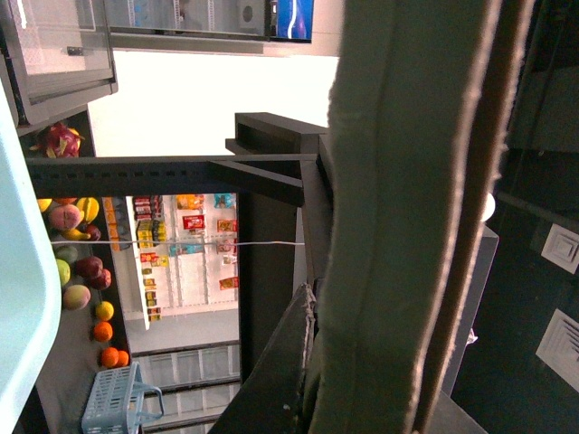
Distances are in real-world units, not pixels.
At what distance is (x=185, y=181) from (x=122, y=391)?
1.096 meters

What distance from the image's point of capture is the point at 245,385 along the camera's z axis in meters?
0.074

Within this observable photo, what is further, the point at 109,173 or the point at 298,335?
the point at 109,173

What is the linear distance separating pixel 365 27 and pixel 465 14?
0.048 feet

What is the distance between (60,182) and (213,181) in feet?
0.793

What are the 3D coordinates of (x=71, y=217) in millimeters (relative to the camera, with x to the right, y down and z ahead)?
(-644, -10, 1058)

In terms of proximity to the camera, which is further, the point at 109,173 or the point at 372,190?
the point at 109,173

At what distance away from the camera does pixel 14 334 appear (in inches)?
7.48

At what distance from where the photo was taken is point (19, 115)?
1.965 feet

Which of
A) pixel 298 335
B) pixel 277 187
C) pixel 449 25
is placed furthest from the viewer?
pixel 277 187

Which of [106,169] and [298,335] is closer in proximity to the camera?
[298,335]

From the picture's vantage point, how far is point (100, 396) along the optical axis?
1.318 meters

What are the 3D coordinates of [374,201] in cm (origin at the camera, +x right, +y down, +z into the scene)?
(1.5, -0.3, 6.3)

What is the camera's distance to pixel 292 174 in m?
0.653

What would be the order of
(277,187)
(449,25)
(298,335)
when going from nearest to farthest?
(449,25)
(298,335)
(277,187)

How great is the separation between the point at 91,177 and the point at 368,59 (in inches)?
24.46

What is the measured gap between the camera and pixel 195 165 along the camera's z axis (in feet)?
1.999

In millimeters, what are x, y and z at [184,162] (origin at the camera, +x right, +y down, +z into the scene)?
(-176, -98, 606)

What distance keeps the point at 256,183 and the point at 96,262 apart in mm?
984

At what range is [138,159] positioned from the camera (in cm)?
60.7

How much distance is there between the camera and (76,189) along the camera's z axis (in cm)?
58.8

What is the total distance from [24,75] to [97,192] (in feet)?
0.810

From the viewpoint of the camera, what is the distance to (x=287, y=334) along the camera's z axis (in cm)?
8.3
